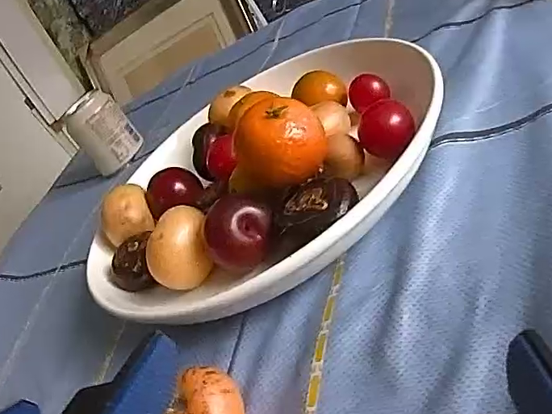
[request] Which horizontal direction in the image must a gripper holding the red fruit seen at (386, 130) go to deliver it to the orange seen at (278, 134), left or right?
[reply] left
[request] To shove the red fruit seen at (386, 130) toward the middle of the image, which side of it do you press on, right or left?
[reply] right
